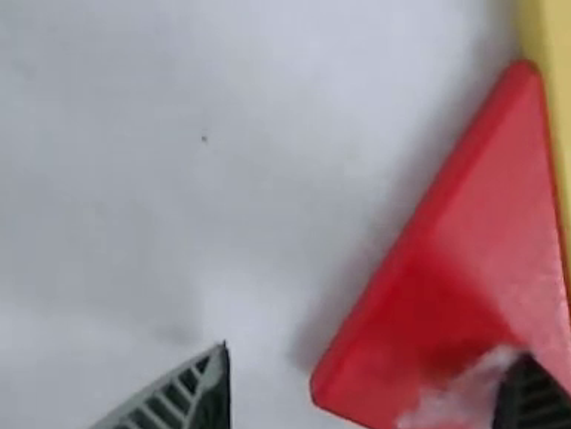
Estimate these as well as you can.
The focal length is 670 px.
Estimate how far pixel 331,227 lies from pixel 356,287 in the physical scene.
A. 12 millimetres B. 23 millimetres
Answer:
A.
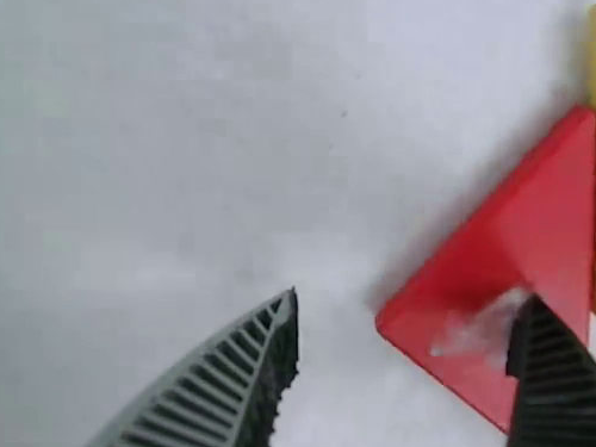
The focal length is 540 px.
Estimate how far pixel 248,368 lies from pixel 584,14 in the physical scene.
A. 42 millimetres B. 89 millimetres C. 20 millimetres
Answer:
B.
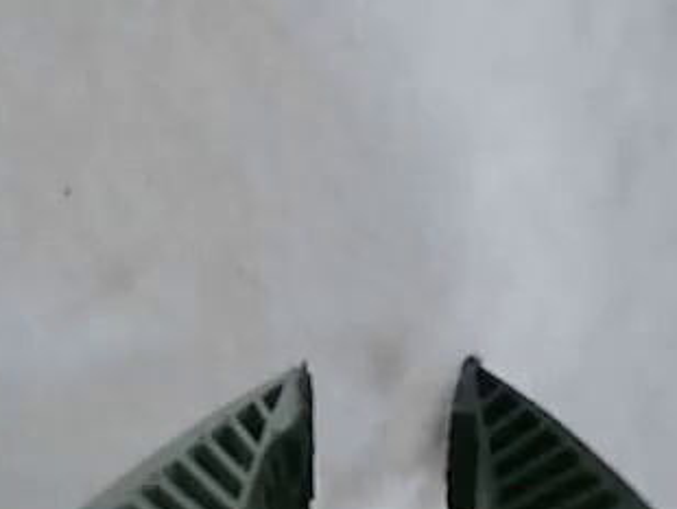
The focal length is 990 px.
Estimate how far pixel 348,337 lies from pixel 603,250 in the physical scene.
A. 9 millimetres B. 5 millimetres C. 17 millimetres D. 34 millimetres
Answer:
D.
